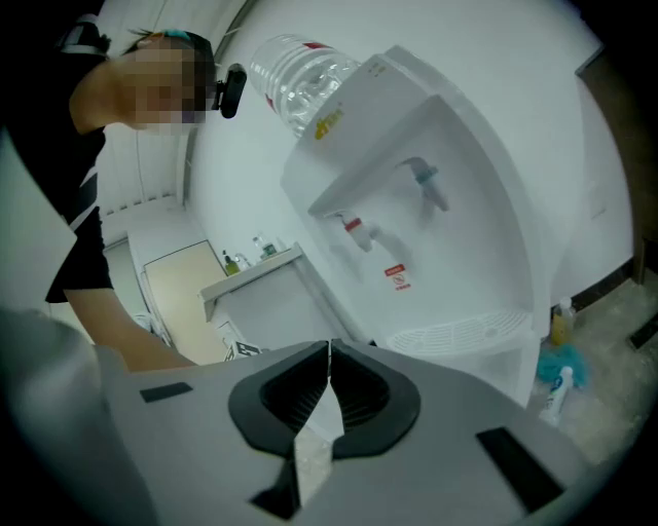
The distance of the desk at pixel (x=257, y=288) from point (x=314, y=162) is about 54.6 centimeters.
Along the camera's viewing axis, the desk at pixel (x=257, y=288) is 60.7 centimeters out.
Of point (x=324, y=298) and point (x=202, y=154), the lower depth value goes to point (x=324, y=298).
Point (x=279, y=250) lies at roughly 90.6 centimeters from the camera.
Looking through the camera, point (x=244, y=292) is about 55.9 centimeters away.
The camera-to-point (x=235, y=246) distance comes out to 125.4 centimeters.
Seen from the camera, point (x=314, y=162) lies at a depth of 21.4 centimeters.
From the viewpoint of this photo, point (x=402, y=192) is 18.7 centimeters away.
